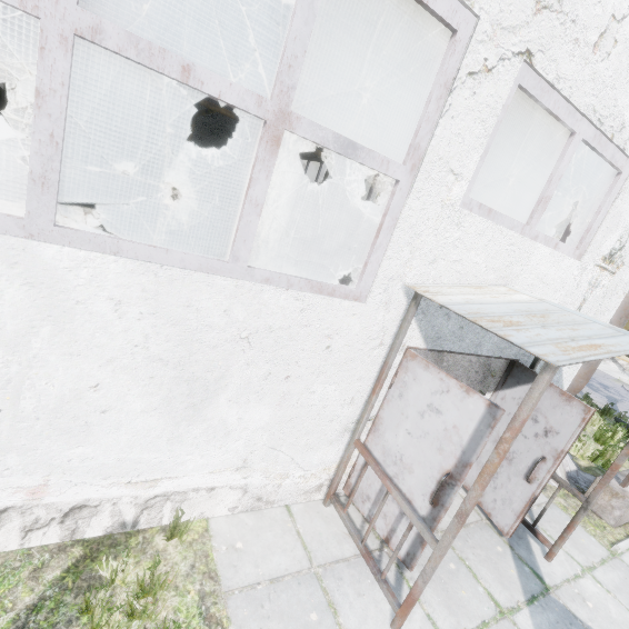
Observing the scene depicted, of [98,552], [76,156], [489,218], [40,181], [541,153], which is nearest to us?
[40,181]

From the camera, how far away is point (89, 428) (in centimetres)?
282

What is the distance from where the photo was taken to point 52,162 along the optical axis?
2.09 m

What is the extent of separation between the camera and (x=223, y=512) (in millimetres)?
3919

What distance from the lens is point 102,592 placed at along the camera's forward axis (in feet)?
8.95

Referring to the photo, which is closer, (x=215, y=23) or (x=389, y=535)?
(x=389, y=535)

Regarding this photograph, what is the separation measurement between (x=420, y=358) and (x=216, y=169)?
18.5 metres

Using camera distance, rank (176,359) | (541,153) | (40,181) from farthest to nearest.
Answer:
(541,153)
(176,359)
(40,181)

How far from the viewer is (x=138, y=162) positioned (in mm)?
9032

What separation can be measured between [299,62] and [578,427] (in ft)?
16.3

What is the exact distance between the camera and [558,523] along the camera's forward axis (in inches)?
228

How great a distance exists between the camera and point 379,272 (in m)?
3.48

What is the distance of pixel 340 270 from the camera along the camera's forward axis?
12781 mm

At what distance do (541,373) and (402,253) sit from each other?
1.58 metres

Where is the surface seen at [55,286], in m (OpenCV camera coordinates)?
(-1.71, -0.19, 2.32)

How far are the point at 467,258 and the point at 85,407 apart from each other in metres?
3.91

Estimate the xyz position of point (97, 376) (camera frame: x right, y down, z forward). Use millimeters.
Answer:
(-1653, 470, 2681)

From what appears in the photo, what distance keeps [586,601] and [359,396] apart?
13.0 feet

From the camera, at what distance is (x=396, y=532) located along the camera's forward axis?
409cm

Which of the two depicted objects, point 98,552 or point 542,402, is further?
point 542,402

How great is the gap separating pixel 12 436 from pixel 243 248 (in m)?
2.20

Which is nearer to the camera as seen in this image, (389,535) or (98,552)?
(98,552)

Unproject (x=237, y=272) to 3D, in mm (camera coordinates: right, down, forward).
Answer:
(-627, -337, 2877)
